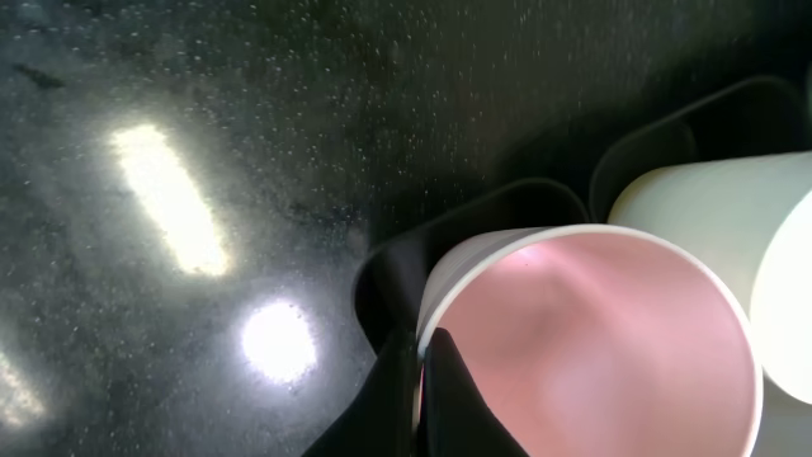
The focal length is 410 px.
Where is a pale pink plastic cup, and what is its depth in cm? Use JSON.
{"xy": [593, 321], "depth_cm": 13.2}
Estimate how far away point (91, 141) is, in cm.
15.4
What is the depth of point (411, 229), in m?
0.177
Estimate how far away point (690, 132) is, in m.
0.179
